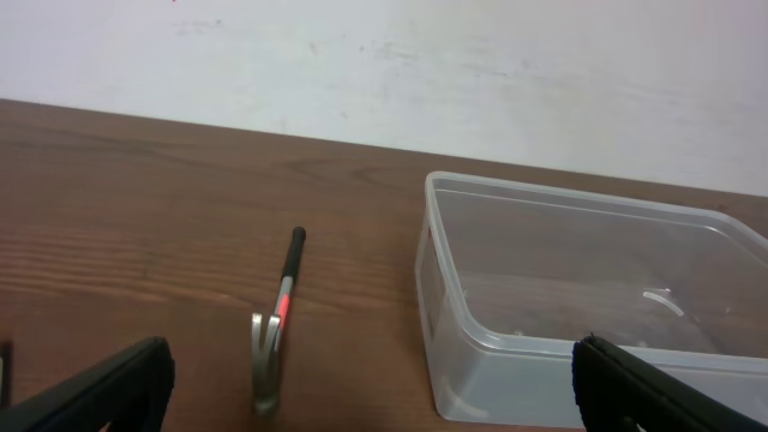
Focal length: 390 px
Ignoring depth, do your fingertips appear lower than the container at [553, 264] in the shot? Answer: Yes.
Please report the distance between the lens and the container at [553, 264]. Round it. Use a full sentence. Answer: The camera sees the container at [553, 264] at a depth of 16 in.
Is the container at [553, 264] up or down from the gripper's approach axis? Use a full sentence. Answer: In gripper coordinates, the vertical direction toward the container at [553, 264] is down.
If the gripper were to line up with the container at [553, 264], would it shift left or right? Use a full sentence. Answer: With respect to the fingers, the container at [553, 264] is located on the right.
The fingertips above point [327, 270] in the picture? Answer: No.
